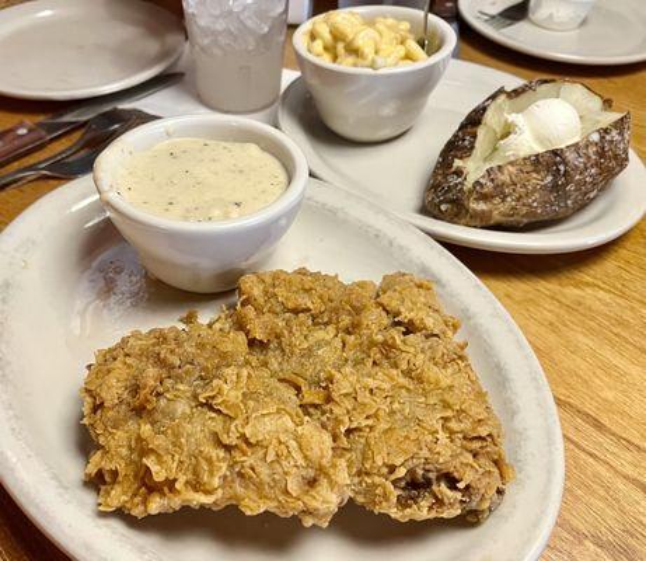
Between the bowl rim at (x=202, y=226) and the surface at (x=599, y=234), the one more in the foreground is the bowl rim at (x=202, y=226).
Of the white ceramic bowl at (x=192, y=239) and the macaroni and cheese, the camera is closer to the white ceramic bowl.
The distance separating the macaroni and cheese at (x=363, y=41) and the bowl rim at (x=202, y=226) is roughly eight inches.
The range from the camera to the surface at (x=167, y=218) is twenty-one inches.
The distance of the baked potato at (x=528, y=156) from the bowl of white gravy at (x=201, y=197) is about eight inches.
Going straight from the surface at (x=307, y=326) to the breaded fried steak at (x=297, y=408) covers two inches.
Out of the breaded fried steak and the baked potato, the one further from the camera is the baked potato.
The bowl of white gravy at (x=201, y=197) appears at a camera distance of twenty-two inches.
